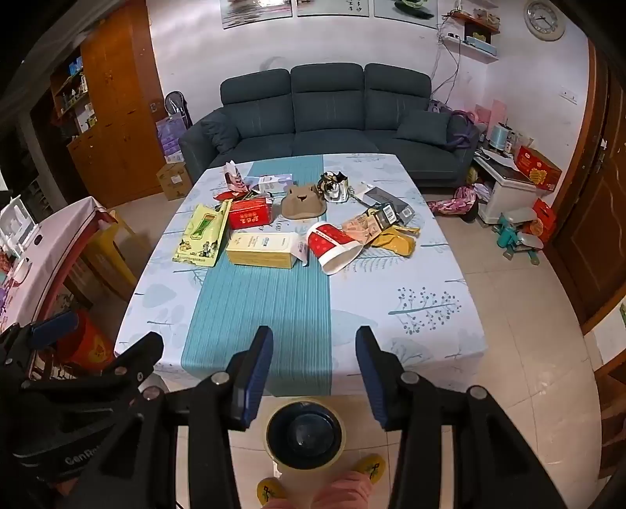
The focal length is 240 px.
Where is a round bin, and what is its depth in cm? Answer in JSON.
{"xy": [305, 434], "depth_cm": 76.4}
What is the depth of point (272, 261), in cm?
40.4
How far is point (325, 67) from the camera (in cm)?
137.1
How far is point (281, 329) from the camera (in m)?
0.343
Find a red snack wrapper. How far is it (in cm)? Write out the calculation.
Position in the image: (249, 212)
Opposite edges: (248, 199), (252, 226)
Span in the image = √((252 - 248)² + (226 - 199)²) = 27 px
Real span ≈ 5.8 cm
Depth = focal length × real span / span in the image = 240 × 5.8 / 27 = 51.6 cm
